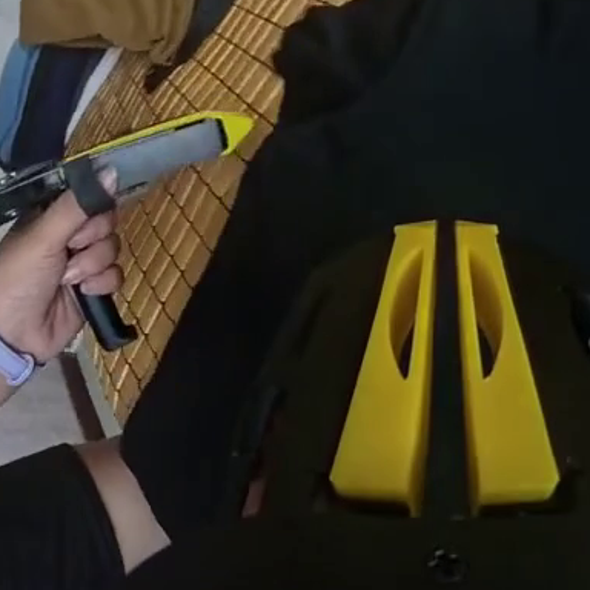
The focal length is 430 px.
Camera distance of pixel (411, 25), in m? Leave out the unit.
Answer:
0.258
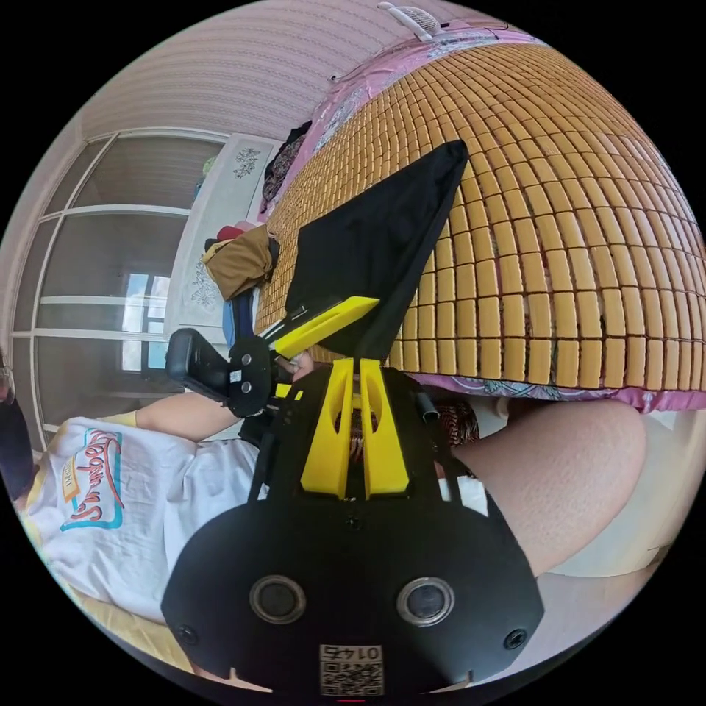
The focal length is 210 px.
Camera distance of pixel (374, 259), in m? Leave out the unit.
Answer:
0.280
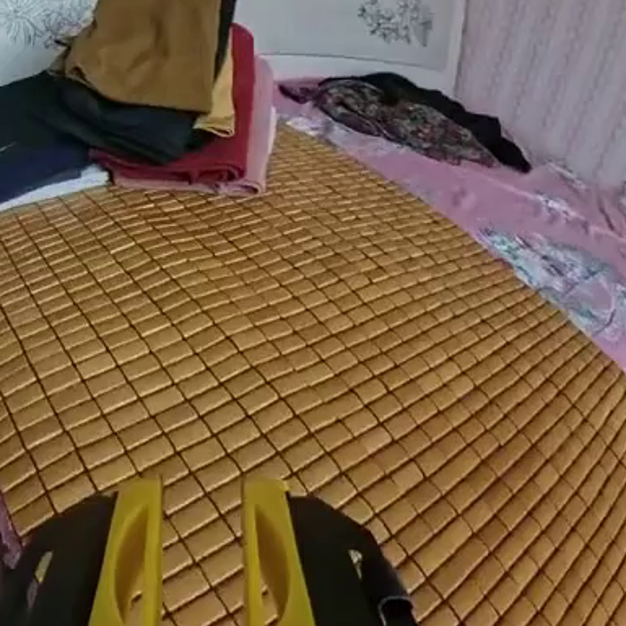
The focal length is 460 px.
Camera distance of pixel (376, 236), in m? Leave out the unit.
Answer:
0.735
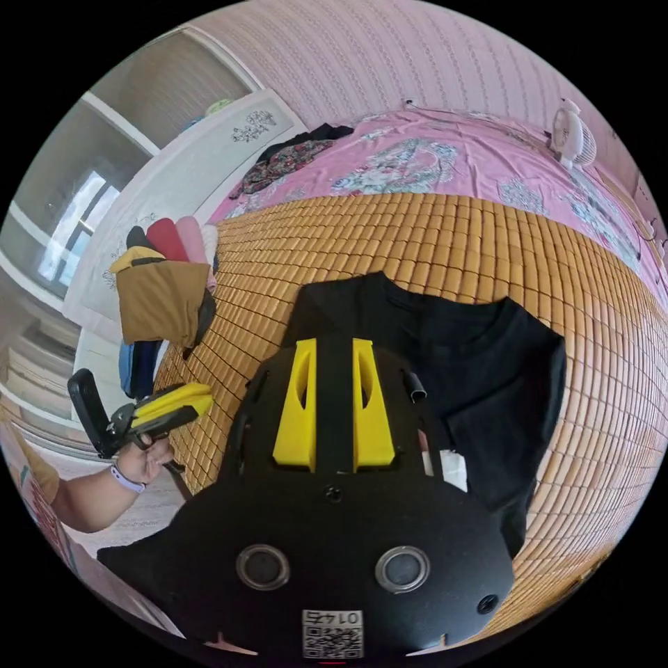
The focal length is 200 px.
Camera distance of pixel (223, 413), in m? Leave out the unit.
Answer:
0.311
